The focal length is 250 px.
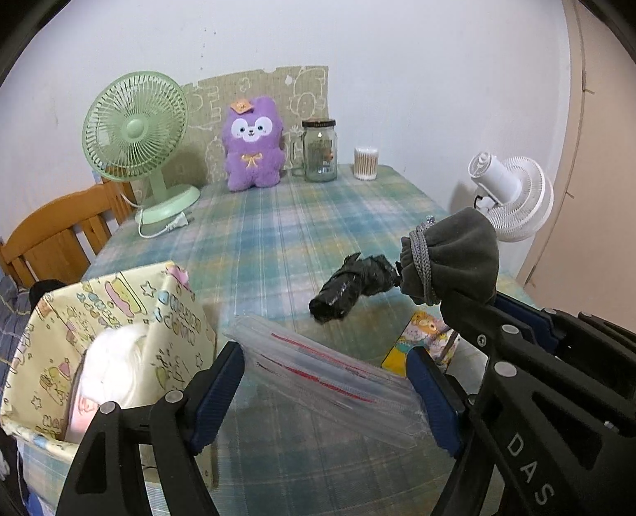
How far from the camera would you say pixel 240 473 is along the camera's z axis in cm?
12.9

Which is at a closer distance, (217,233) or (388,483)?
(388,483)

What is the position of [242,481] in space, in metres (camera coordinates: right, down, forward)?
(-0.057, 0.159, 0.123)

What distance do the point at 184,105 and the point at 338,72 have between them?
369 mm

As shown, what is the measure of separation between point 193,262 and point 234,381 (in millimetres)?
288

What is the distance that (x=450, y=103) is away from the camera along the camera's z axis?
1.878ft

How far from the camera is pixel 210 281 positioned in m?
0.302

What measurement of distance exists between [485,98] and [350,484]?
37.74 inches

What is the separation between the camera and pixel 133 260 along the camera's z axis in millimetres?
353

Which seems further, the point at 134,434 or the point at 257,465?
the point at 257,465

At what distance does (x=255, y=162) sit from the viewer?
19.97 inches

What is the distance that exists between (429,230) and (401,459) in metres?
0.161

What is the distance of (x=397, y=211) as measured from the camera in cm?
43.1

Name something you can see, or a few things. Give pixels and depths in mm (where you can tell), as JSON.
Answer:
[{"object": "wooden chair", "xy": [53, 234]}, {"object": "glass jar", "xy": [319, 150]}, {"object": "yellow cartoon-print bag", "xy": [95, 345]}, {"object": "cotton-swab tub", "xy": [365, 163], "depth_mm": 542}, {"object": "green fan", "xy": [137, 127], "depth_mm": 313}, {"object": "purple plush", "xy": [252, 144], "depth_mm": 493}]

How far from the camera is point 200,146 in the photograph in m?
0.552

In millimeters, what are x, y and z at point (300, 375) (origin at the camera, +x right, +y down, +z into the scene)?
(-7, 47, 94)

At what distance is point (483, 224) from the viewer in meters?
0.112

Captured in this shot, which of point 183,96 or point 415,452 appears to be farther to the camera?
point 183,96
